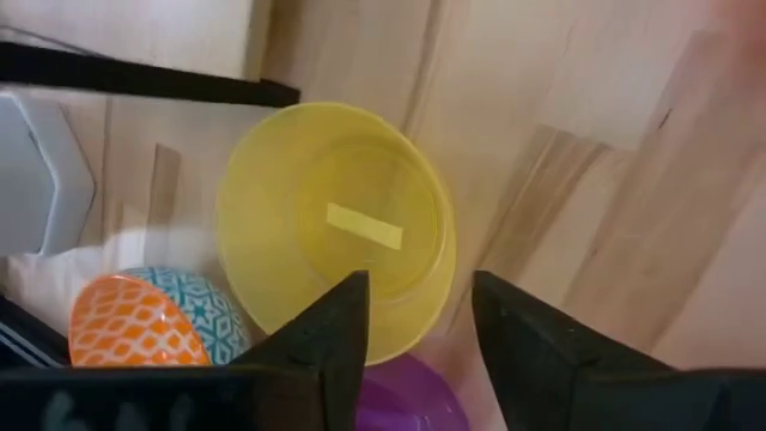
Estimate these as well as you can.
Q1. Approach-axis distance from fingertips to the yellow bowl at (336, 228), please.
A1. Roughly 11.1cm

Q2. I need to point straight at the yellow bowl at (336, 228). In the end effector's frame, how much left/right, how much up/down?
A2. Left: 3.9cm, down: 2.5cm

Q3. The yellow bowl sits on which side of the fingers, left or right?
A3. Left

